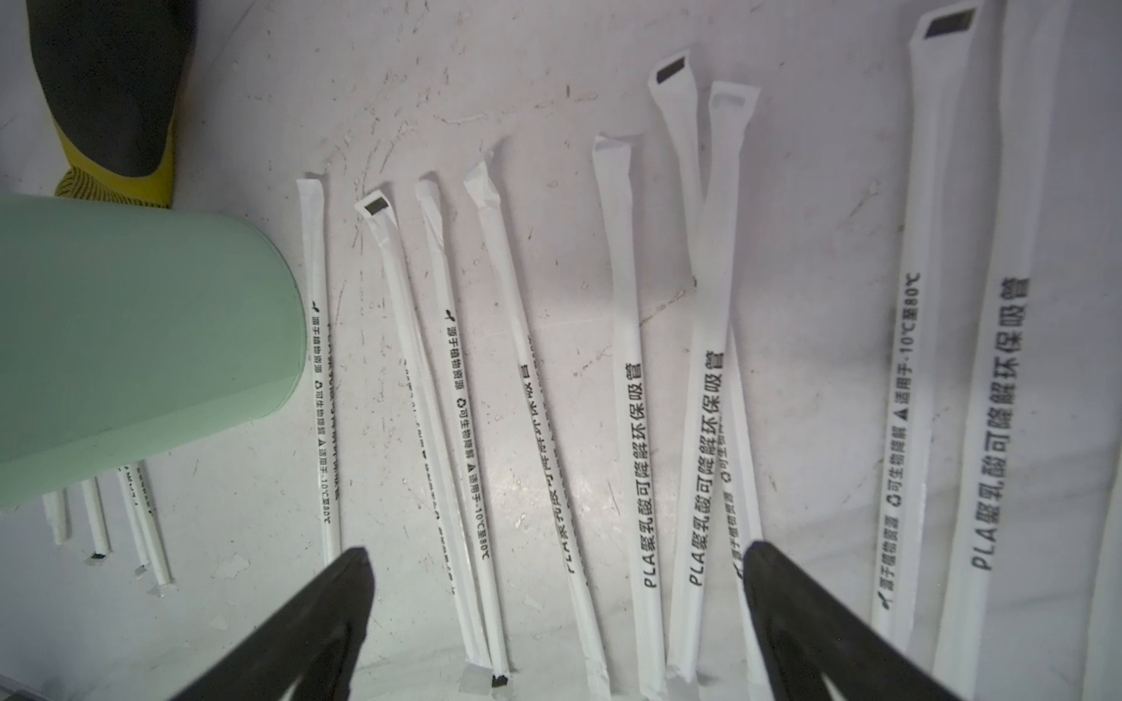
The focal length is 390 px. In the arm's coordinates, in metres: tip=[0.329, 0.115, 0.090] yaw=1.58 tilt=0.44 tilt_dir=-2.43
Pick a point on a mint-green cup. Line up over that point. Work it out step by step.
Mint-green cup: at (153, 339)
Where the gripper would land: (607, 446)
Gap right in the picture ≈ -0.158 m
Gap up in the picture ≈ 0.042 m
Picture right, in the arm's axes = (cos(yaw), sin(yaw)) = (cos(1.58), sin(1.58)) = (-0.009, 1.000)
Picture up, in the arm's axes = (-sin(yaw), cos(yaw)) = (-1.000, -0.009)
Move = gap right × picture right + gap up × picture up = -0.158 × (-0.009, 1.000) + 0.042 × (-1.000, -0.009) = (-0.041, -0.158) m
New position = tip + move = (0.329, 0.115) + (-0.041, -0.158) = (0.288, -0.043) m
Distance to move = √((-0.041)² + (-0.158)²) = 0.163 m
Lined up before moving (within 0.02 m)? 0.163 ≥ 0.02, so no
